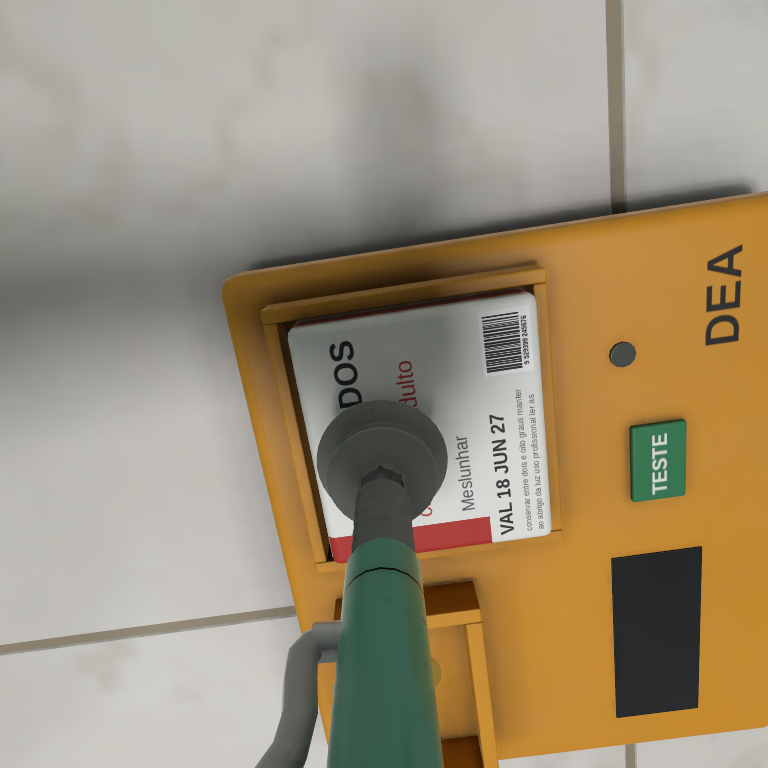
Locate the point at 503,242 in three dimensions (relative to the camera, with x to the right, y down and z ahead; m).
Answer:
(0.051, -0.061, 0.236)

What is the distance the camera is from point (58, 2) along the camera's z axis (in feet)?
0.818

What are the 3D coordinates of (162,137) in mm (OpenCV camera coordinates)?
(-107, -119, 266)

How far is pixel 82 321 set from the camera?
0.292m

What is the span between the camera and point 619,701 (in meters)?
0.308

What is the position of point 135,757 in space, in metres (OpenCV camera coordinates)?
(-0.173, 0.260, 0.382)

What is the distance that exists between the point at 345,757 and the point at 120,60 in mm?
295

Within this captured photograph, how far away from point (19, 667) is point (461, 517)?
0.322 meters

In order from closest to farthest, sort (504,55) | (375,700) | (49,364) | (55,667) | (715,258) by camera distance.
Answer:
(375,700) < (715,258) < (504,55) < (49,364) < (55,667)

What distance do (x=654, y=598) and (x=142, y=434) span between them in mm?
291

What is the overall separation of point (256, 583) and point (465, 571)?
0.451 ft

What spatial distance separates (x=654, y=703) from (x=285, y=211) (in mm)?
335

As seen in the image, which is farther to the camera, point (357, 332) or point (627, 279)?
point (627, 279)

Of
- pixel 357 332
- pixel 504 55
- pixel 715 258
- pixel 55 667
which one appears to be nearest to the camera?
pixel 357 332

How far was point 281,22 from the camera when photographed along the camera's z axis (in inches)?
9.95

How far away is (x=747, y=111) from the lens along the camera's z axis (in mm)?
266

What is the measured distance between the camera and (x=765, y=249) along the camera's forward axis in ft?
0.776

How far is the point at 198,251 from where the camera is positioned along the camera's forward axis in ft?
0.926

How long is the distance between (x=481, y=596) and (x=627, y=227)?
192 mm

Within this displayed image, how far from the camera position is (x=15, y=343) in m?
0.295

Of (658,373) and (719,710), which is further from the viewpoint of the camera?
(719,710)

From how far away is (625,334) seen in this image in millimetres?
247

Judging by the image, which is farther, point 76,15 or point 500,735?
point 500,735
